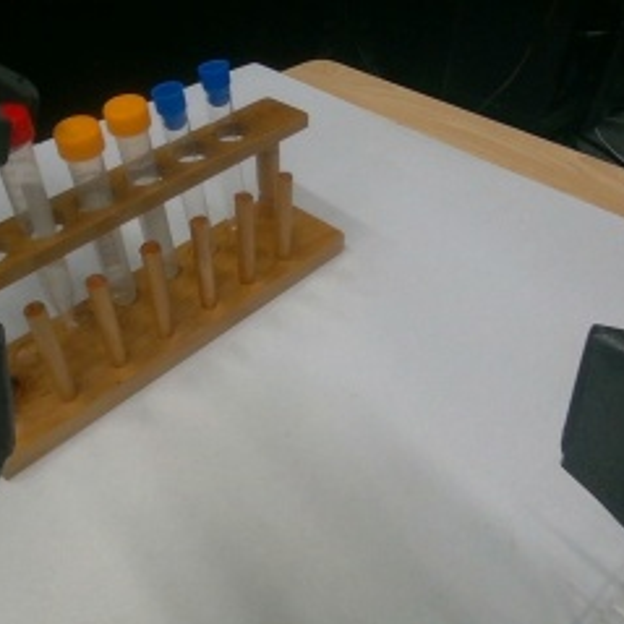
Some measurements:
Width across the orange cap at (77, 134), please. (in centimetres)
around 2.0 centimetres
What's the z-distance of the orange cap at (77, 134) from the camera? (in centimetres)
around 24.3 centimetres
